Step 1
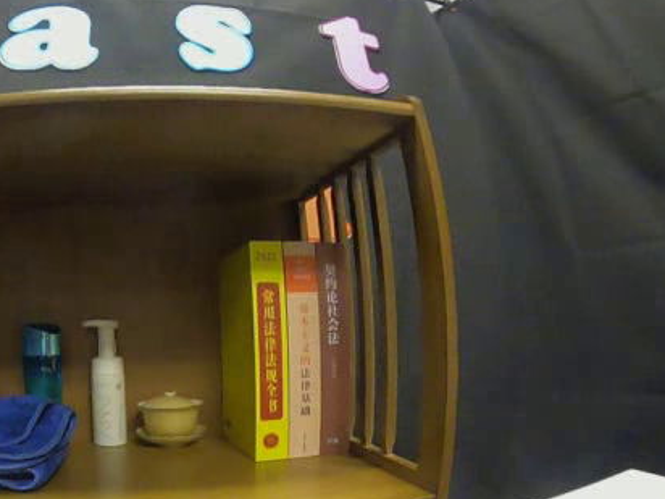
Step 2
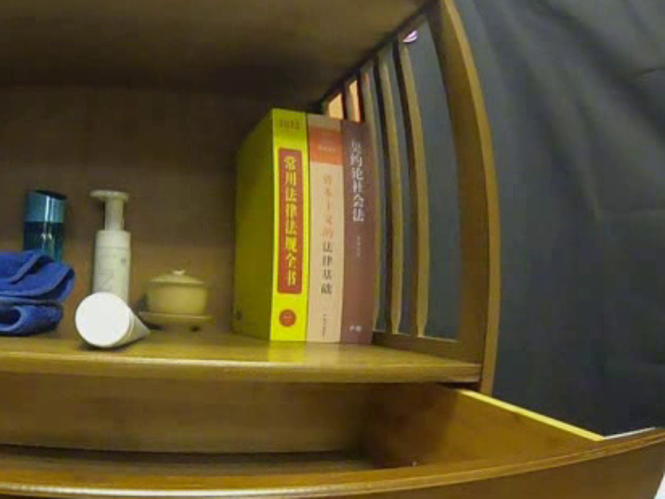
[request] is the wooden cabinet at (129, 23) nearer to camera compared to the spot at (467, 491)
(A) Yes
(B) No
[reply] (B) No
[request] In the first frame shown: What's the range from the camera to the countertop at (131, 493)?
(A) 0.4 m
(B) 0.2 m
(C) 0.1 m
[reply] (A) 0.4 m
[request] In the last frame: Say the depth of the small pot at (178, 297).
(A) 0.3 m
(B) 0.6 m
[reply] (B) 0.6 m
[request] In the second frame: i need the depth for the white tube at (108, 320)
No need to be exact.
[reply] 0.3 m
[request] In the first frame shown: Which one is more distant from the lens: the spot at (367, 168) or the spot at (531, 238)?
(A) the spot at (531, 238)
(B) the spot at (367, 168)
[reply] (A) the spot at (531, 238)
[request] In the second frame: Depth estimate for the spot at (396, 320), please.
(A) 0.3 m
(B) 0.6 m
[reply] (B) 0.6 m
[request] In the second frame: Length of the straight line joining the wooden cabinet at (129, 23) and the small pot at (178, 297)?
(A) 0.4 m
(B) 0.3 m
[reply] (A) 0.4 m
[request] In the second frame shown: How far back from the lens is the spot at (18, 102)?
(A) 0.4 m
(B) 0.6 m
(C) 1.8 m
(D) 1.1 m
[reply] (B) 0.6 m
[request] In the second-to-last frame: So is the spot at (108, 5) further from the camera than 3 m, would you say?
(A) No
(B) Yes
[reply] (A) No
